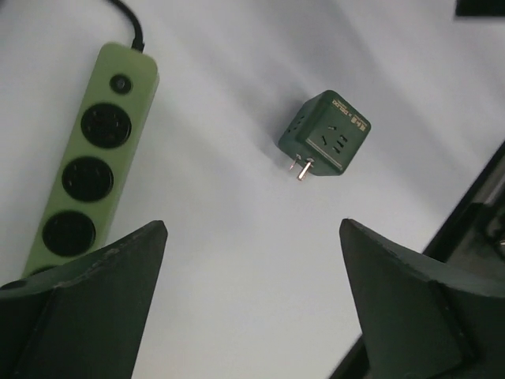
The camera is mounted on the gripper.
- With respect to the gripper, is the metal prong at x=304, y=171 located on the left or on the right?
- Right.
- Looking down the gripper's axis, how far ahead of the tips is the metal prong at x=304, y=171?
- 124 mm.
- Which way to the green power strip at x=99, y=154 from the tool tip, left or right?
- Left.
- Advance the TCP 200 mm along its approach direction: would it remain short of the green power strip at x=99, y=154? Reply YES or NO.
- NO.
